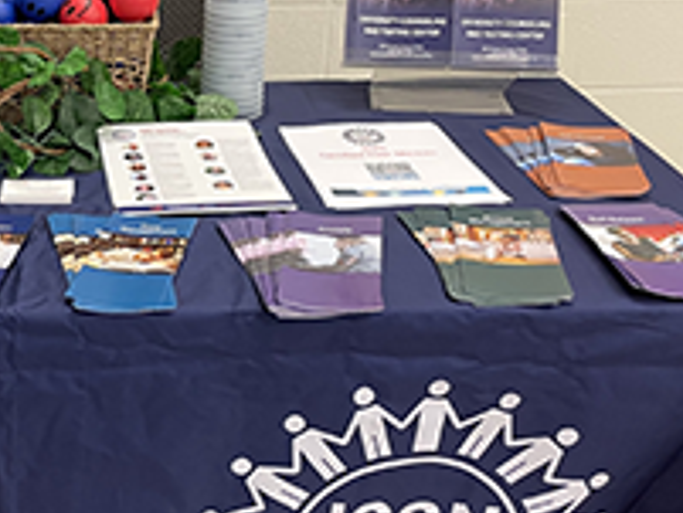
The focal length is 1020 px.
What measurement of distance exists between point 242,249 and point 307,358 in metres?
0.14

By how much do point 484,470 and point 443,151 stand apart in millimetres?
460

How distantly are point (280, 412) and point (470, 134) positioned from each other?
2.01 ft

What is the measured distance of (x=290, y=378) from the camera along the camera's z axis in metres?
1.03

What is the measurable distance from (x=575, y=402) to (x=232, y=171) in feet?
1.54

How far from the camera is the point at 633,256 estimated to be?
1.17 meters

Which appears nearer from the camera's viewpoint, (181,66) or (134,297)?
(134,297)

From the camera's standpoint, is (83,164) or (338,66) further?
(338,66)

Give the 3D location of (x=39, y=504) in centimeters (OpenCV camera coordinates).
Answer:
(-32, 27, 105)

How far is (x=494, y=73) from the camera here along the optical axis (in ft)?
5.57

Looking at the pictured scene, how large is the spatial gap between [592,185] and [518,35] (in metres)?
0.38

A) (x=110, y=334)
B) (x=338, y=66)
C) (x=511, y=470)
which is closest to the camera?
(x=110, y=334)

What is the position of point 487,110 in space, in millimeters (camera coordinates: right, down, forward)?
(204, -215, 1620)

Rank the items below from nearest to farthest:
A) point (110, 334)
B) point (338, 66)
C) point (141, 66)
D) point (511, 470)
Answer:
point (110, 334) → point (511, 470) → point (141, 66) → point (338, 66)

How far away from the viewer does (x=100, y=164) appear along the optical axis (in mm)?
1266

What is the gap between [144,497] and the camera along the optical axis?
3.51 ft

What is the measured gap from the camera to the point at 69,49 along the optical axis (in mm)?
1312

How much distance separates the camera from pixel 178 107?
1.44 metres

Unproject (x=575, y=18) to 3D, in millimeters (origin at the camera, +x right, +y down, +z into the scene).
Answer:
(491, -522, 2464)

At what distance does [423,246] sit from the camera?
1.15 meters

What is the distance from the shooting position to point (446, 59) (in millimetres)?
1614

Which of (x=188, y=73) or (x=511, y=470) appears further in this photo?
(x=188, y=73)

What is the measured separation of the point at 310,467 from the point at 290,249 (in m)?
0.23
